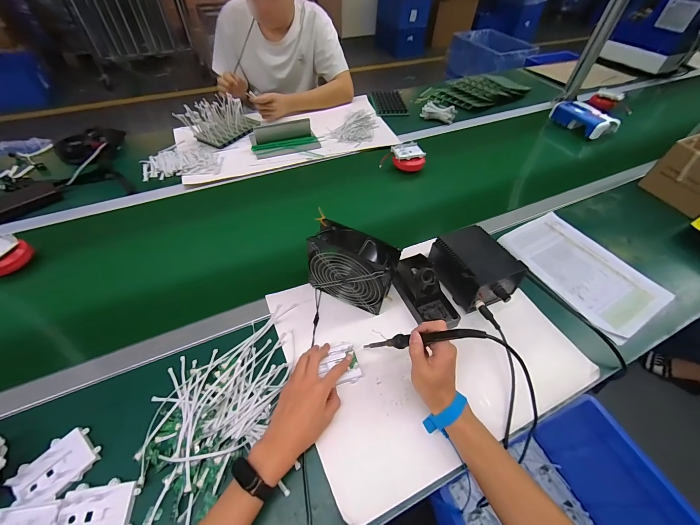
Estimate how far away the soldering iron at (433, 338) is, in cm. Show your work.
Opposite edges: (363, 345), (487, 334)
Physical size parallel to the image plane ≈ 18.3 cm
Size in the image = √((487 - 363)² + (345 - 334)²) = 124 px
Focal length ≈ 300 px
Depth = focal length · physical size / size in the image = 300 · 18.3 / 124 = 44.3 cm
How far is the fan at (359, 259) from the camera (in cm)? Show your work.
Opposite edges: (307, 246), (392, 281)
Physical size parallel to the image plane ≈ 16.8 cm
Size in the image = √((392 - 307)² + (281 - 246)²) = 92 px
Depth = focal length · physical size / size in the image = 300 · 16.8 / 92 = 54.8 cm
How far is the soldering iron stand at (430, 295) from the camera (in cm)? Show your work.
Opposite edges: (411, 256), (450, 328)
Physical size parallel to the image plane ≈ 15.9 cm
Size in the image = √((450 - 411)² + (328 - 256)²) = 82 px
Depth = focal length · physical size / size in the image = 300 · 15.9 / 82 = 58.2 cm
